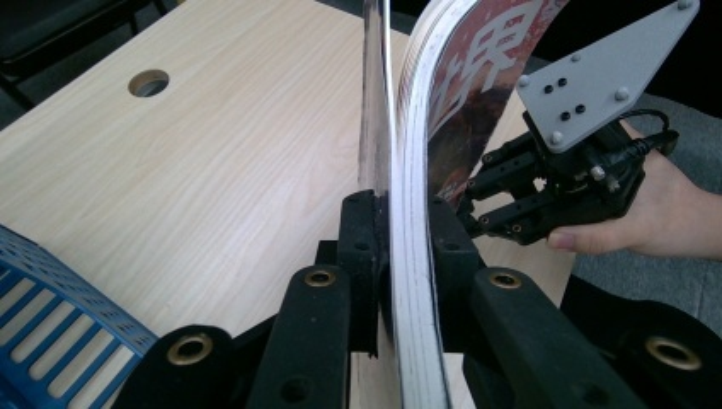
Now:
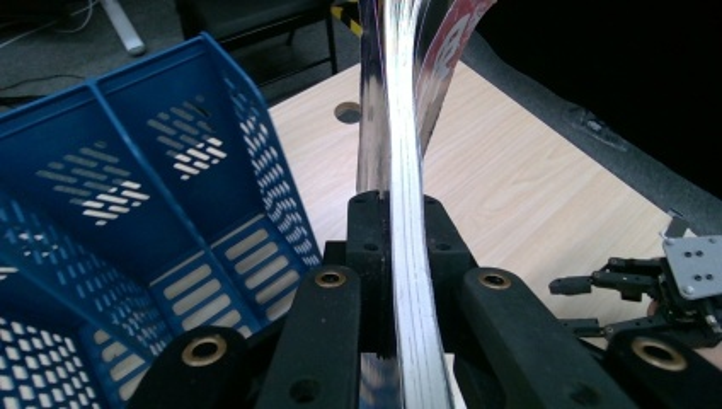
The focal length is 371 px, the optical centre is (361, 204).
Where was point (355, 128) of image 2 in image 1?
[157, 100]
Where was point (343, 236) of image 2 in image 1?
[157, 240]
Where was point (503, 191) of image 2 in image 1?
[360, 121]
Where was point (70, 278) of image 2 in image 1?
out of view
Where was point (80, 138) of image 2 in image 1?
out of view
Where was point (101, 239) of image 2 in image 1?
out of view
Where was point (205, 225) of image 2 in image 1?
out of view
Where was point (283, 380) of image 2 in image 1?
on the gripper
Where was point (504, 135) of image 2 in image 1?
[350, 57]
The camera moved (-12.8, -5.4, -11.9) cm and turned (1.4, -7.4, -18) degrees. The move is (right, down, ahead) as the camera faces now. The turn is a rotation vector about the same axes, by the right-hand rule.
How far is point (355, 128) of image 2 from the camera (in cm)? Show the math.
Same point in image 1: (157, 100)
Lens distortion: small
Corrected for the turn = (157, 100) rotated by (-1.4, 7.4, 18) degrees = (253, 68)
Shift in x = 253 - 355 = -102 px
Pixels from centre = 253 - 361 = -108 px
Depth = (focal length * move right - pixels from centre * move ahead) / shift = (371 * (-12.8) - (-108) * (-11.9)) / (-102) = (-4748.8 - 1285.2) / (-102) = -6034 / (-102) = 59.2 cm
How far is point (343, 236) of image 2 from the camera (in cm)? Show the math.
Same point in image 1: (157, 240)
Lens distortion: small
Corrected for the turn = (157, 240) rotated by (-1.4, 7.4, 18) degrees = (212, 193)
Shift in x = 212 - 343 = -131 px
Pixels from centre = 212 - 361 = -149 px
Depth = (focal length * move right - pixels from centre * move ahead) / shift = (371 * (-12.8) - (-149) * (-11.9)) / (-131) = (-4748.8 - 1773.1) / (-131) = -6521.9 / (-131) = 49.8 cm
